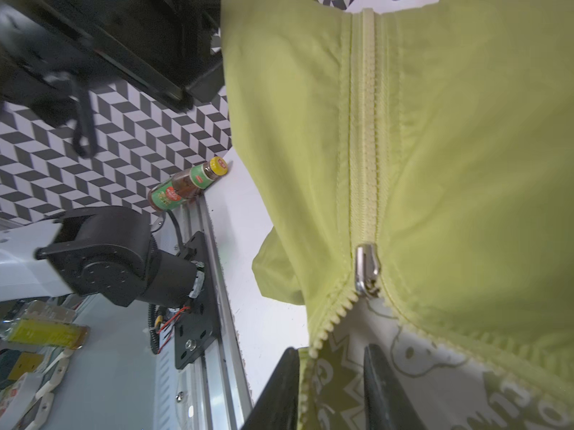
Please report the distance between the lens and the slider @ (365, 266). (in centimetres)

9.0 cm

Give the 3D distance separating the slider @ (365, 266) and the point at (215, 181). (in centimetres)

46.0 cm

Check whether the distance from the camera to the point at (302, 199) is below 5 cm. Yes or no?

no

